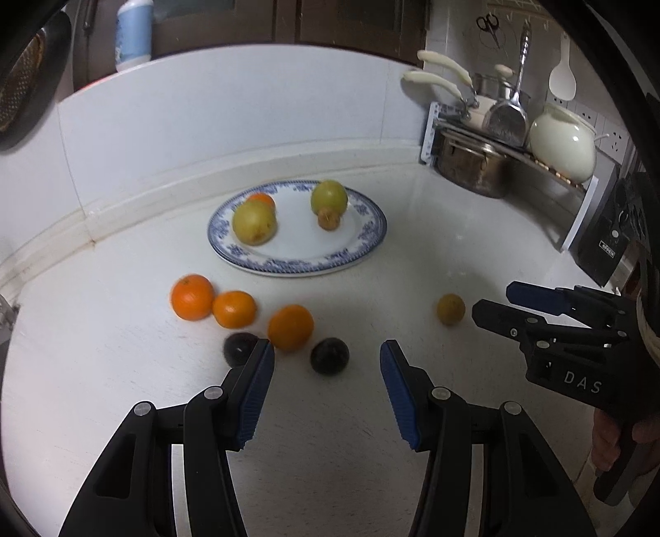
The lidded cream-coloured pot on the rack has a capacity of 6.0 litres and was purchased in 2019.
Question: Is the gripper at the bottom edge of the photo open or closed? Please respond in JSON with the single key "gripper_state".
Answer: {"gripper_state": "open"}

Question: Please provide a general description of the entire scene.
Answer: The photo shows a white kitchen counter with assorted fruit, some of it resting on an oval plate and some lying directly on the surface. Cookware stands on a rack at the back right, with utensils hanging above it. Gripper jaws are visible at the bottom of the view, and another gripper is held by a hand at the right.

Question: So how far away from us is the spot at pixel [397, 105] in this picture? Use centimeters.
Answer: Approximately 43.1cm.

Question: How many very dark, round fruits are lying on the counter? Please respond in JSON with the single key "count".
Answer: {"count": 2}

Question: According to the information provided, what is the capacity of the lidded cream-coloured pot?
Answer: 6.0 litres

